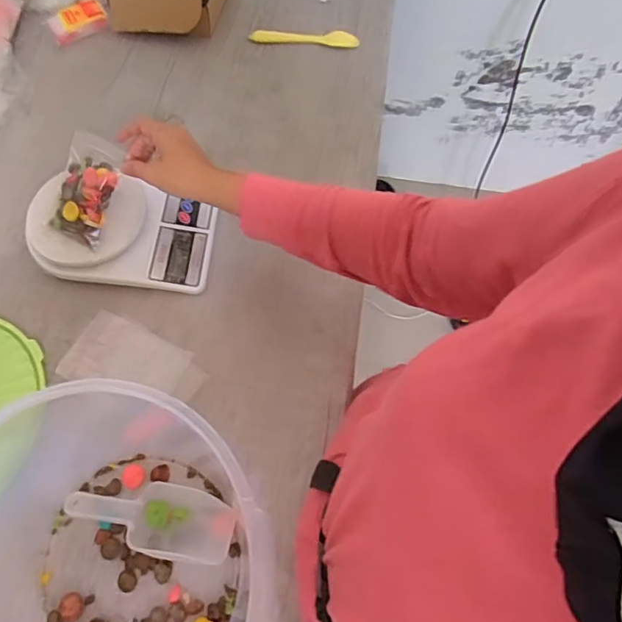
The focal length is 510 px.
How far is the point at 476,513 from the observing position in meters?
0.238

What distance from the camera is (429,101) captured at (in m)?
1.177

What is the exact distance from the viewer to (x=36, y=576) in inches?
17.52

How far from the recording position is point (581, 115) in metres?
1.186

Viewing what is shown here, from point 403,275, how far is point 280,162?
32.9cm

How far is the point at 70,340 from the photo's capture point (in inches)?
20.31

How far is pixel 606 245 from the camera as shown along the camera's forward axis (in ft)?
0.837

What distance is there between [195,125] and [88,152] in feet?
0.579

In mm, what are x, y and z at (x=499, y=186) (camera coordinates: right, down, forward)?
(490, -341, 1415)

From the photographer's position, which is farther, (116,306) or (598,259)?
(116,306)

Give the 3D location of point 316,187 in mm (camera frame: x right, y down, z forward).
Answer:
(3, -110, 445)

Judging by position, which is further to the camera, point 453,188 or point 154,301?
point 453,188

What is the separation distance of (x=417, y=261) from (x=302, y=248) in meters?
0.107

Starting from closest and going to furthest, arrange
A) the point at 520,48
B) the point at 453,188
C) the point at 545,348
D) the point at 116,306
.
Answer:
the point at 545,348
the point at 116,306
the point at 520,48
the point at 453,188

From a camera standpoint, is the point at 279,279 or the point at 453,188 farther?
the point at 453,188

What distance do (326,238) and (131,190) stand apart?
0.256 meters

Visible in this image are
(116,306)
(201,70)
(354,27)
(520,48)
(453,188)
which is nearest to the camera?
(116,306)

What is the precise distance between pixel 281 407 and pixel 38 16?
0.711m

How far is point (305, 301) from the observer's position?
21.89 inches

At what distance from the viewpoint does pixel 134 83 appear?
24.99 inches

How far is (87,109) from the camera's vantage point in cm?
63.1

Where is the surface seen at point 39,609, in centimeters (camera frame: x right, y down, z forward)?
(-22.9, 24.6, 43.8)

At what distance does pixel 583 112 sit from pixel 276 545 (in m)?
1.140
